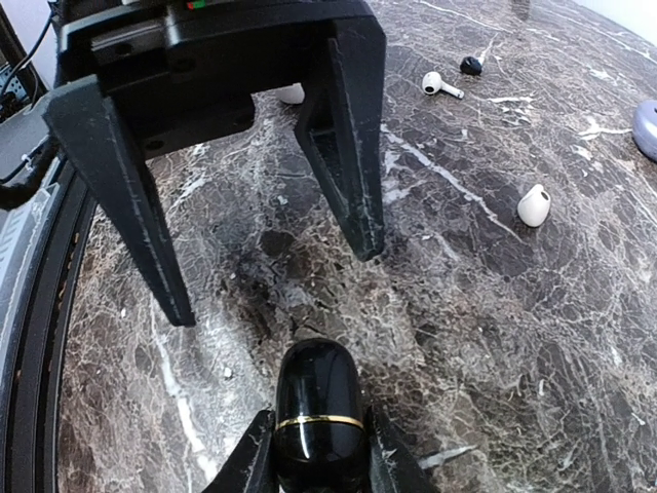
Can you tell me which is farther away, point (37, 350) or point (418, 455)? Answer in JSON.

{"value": "point (37, 350)"}

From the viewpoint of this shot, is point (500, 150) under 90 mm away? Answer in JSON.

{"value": false}

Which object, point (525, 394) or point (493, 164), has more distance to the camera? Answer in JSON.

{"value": "point (493, 164)"}

